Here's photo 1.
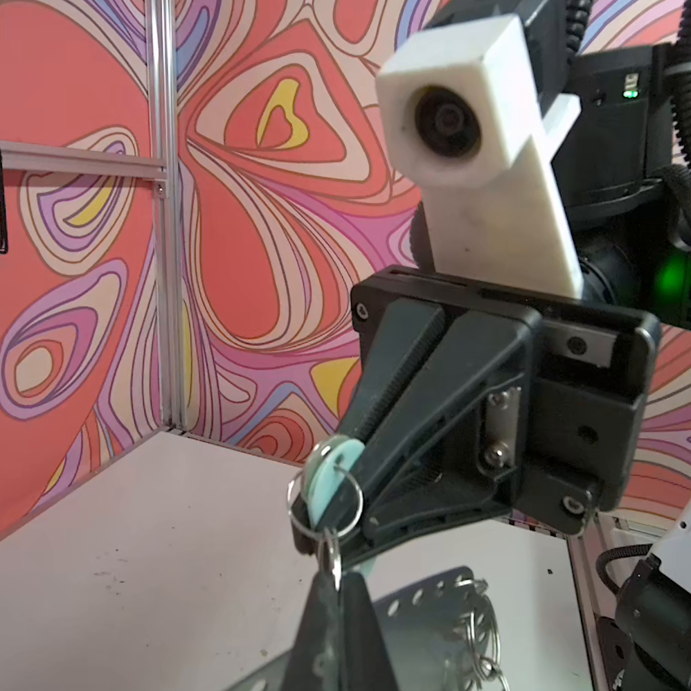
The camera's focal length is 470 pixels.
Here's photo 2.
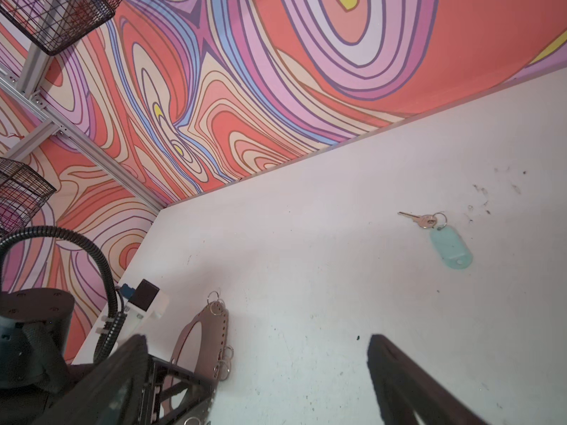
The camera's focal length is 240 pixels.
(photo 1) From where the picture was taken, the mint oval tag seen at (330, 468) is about 11.6 cm away.
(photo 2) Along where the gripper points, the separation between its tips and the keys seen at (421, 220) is 18.4 cm.
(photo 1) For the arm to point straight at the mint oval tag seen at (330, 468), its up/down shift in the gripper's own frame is 0.8 cm up.
